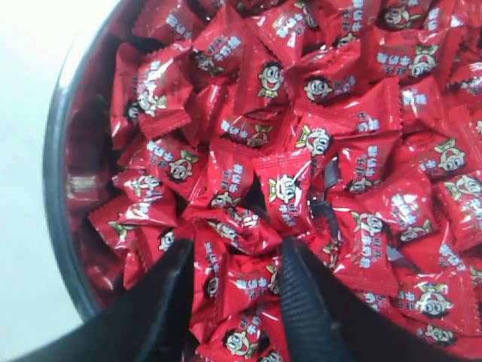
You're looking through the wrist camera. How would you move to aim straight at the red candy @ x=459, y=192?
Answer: Right: 10 centimetres and up: 0 centimetres.
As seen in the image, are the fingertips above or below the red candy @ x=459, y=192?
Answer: Below.
